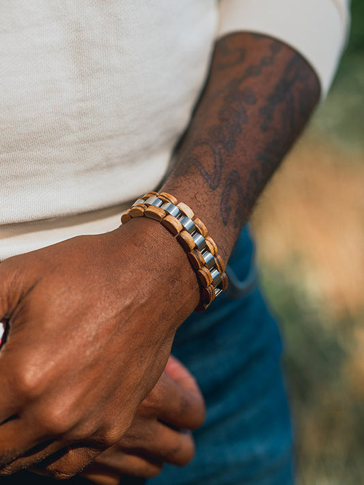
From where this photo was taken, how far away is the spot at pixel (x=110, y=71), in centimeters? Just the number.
37.7
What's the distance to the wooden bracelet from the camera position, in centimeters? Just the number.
36.1
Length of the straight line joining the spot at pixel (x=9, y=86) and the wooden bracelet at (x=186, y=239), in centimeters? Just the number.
11.3
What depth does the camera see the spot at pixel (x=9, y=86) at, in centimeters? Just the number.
35.2
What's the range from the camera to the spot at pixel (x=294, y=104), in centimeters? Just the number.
46.6
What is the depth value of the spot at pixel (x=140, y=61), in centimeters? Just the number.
38.7
